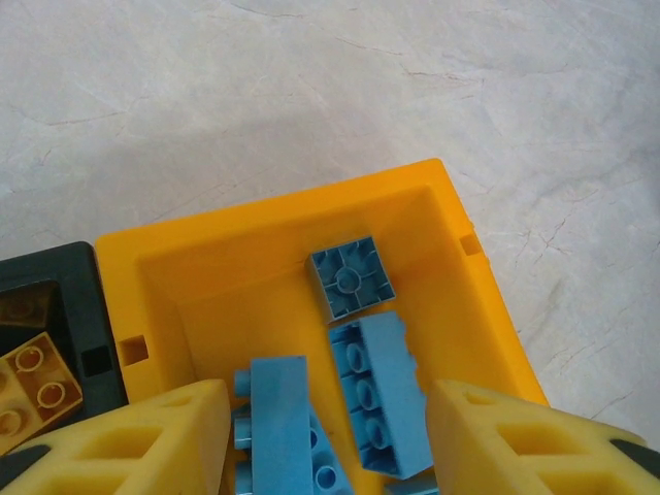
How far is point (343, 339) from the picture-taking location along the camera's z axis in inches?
7.14

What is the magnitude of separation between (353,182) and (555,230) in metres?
0.169

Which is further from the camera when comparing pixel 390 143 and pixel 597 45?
pixel 597 45

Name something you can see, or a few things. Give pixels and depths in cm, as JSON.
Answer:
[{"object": "yellow-orange bin", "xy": [156, 270], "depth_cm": 13.0}]

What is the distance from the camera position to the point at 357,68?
0.252 meters

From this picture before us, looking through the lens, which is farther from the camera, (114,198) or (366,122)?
(366,122)

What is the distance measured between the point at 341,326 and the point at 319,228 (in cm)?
5.2

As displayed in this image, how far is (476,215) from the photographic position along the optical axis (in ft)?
0.781

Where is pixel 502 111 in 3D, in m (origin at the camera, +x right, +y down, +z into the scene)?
(0.118, -0.090, 0.265)

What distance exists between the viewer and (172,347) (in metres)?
0.135

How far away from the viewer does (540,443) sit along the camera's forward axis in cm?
7.0

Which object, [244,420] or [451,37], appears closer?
[244,420]

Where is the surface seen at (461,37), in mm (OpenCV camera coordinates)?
(95, -146, 277)

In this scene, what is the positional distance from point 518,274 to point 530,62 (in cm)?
15.9

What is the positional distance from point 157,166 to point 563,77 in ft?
0.916

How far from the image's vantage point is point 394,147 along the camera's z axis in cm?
24.0

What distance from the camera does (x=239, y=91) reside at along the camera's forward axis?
9.10 inches

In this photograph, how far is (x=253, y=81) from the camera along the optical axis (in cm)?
23.5
